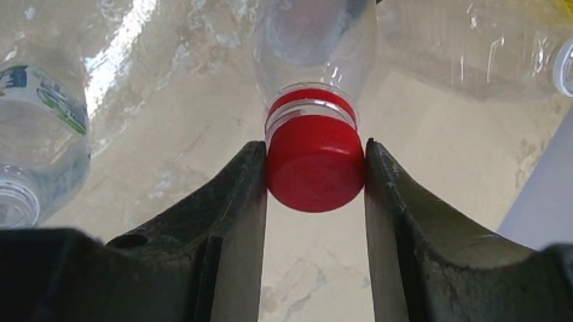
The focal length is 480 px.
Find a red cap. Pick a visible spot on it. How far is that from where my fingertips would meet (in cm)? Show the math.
Where the fingertips would meet: pixel (315, 151), depth ≈ 14.9 cm
Red cap: pixel (314, 154), depth ≈ 13.4 cm
Forward = object depth - fingertip depth = 13.4 - 14.9 = -1.5 cm
Right of the fingertips ≈ 0.0 cm
Down from the fingertips ≈ -0.1 cm
Total distance = √(forward² + right² + down²) = √((-1.5)² + 0.0² + (-0.1)²) = 1.5 cm
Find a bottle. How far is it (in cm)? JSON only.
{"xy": [486, 41], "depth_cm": 32.6}
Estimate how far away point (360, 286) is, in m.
0.587
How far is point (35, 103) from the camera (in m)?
0.243
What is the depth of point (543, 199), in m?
0.659
